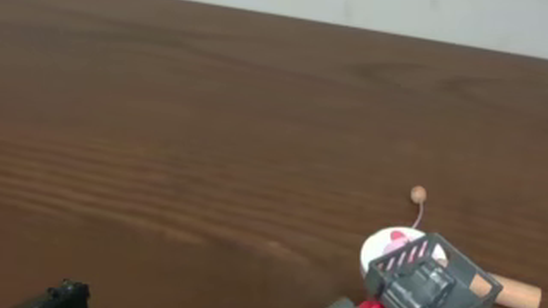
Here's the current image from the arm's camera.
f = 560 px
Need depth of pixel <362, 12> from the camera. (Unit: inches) 23.5 in
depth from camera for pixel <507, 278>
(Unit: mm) 321 mm
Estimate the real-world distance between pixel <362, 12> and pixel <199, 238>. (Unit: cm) 35.5 cm
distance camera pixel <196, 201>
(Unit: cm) 36.9 cm
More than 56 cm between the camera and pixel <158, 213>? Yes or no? no
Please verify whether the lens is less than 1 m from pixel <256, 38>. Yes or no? yes
